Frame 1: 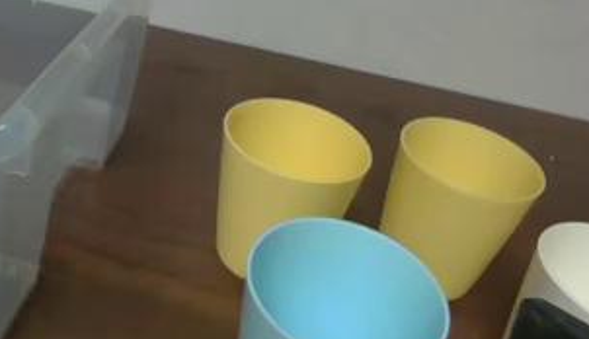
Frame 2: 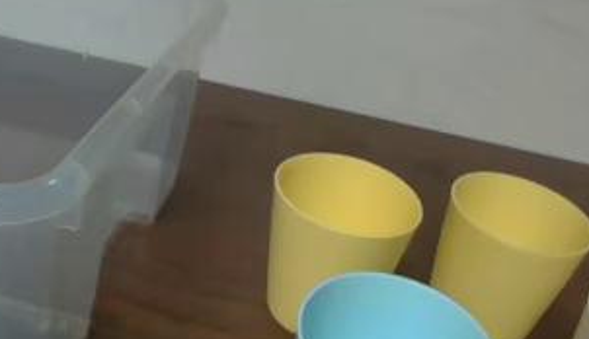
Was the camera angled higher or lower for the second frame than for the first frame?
higher
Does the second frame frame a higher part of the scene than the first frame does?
yes
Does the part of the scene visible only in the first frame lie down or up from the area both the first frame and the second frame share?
down
